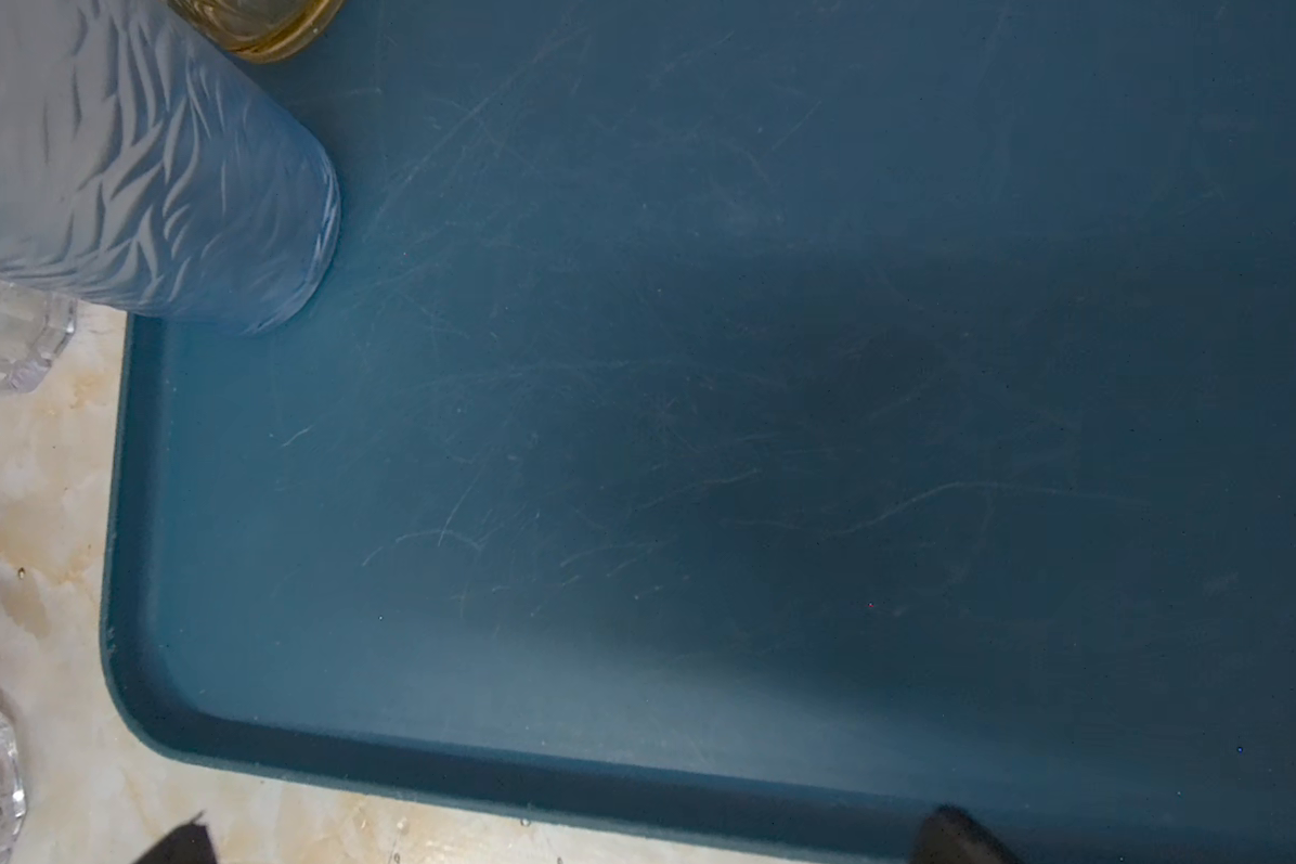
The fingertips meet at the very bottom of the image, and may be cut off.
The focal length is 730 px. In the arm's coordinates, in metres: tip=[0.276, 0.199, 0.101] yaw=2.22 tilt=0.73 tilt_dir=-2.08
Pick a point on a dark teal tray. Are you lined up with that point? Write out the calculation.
Dark teal tray: at (906, 385)
Spot straight below the gripper: (680, 733)
Gap right in the image ≈ 0.055 m
Gap up in the image ≈ 0.072 m
Image right, in the arm's axes = (cos(yaw), sin(yaw)) = (cos(2.22), sin(2.22)) = (-0.605, 0.797)
Image up, in the arm's axes = (-sin(yaw), cos(yaw)) = (-0.797, -0.605)
Move = gap right × image right + gap up × image up = 0.055 × (-0.605, 0.797) + 0.072 × (-0.797, -0.605) = (-0.091, 0.000) m
Target = tip + move = (0.276, 0.199) + (-0.091, 0.000) = (0.185, 0.199) m
Length of the move = √((-0.091)² + 0.000²) = 0.091 m
Lined up (within 0.02 m)? 0.091 ≥ 0.02, so no
